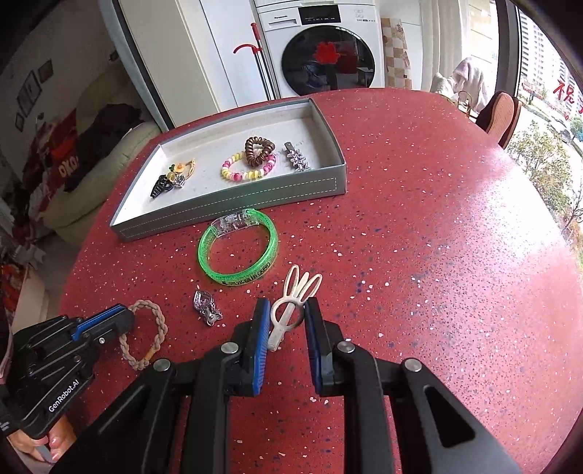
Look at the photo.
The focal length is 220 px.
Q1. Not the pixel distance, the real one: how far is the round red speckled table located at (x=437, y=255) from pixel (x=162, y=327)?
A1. ~24.2 centimetres.

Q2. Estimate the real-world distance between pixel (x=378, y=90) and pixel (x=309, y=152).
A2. ~31.5 centimetres.

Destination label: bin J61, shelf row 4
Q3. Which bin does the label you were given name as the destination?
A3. The label names bin J61 as the destination.

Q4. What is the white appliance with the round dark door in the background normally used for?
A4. Washing or drying clothes

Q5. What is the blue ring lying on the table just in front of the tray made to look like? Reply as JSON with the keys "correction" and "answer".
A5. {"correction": "The ring in front of the tray is green, not blue.", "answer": "It looks like a bracelet or band with a clear section."}

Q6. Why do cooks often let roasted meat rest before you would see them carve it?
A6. So the juices stay in the meat

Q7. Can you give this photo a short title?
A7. Sorting accessories on a speckled tabletop

